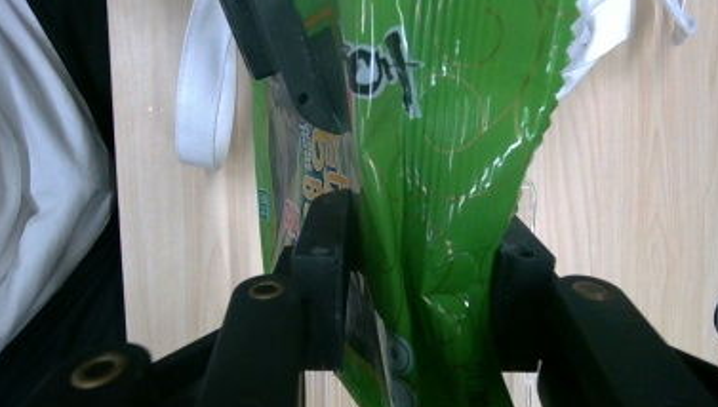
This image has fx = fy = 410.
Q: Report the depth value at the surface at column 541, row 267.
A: Roughly 7.8 cm.
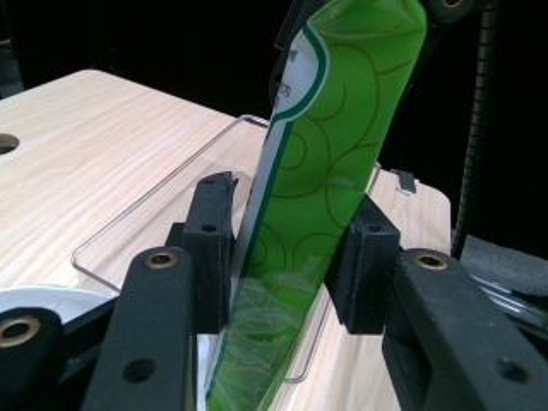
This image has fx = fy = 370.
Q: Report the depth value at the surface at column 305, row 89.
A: Roughly 7.4 cm.
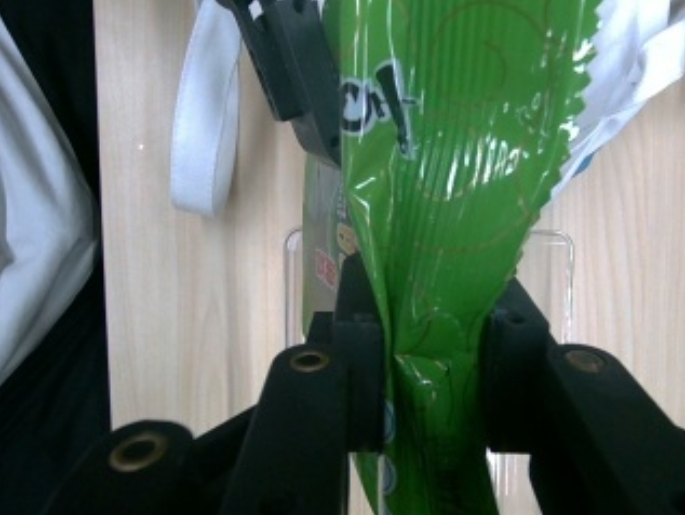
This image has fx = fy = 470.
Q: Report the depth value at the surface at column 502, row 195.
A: Roughly 7.0 cm.
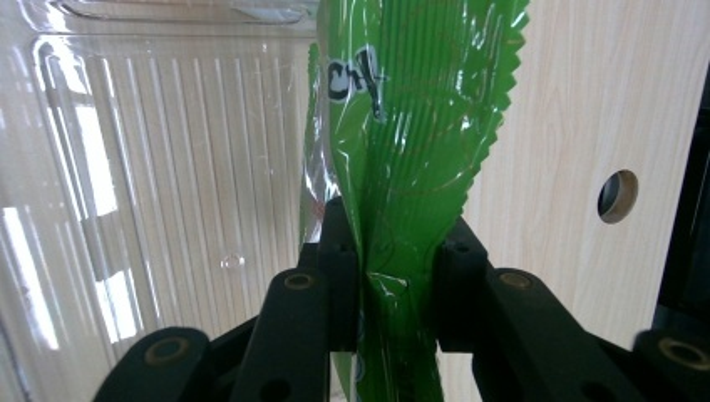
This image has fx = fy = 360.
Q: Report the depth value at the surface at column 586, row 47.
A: Roughly 26.6 cm.
